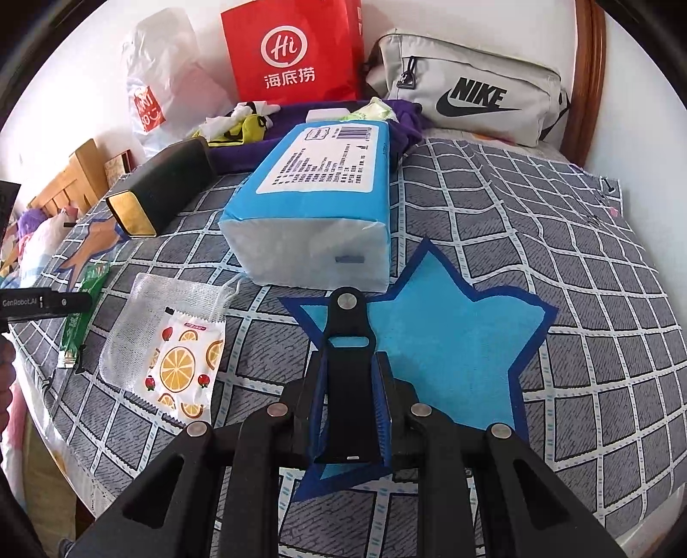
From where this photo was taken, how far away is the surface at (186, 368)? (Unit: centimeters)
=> about 12.0 cm
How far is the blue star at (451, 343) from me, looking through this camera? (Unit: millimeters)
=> about 127 mm
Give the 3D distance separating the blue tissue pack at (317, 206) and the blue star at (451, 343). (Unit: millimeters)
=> about 95 mm
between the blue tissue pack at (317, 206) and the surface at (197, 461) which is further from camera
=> the blue tissue pack at (317, 206)
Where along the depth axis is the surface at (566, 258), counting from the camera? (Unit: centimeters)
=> about 16.1 cm
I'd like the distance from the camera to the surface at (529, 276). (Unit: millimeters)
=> about 139 mm
